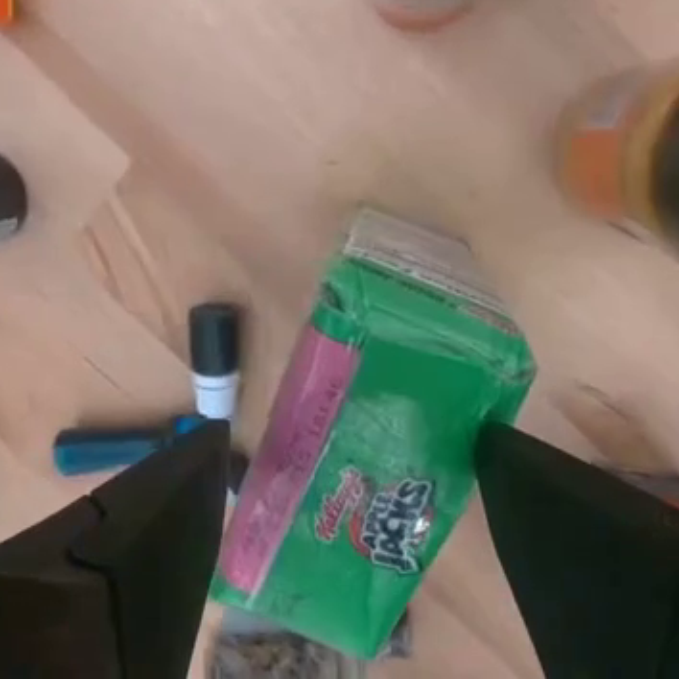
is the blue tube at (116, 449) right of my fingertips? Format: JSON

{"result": false}

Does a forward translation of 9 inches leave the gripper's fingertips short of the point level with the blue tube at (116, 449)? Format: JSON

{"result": false}

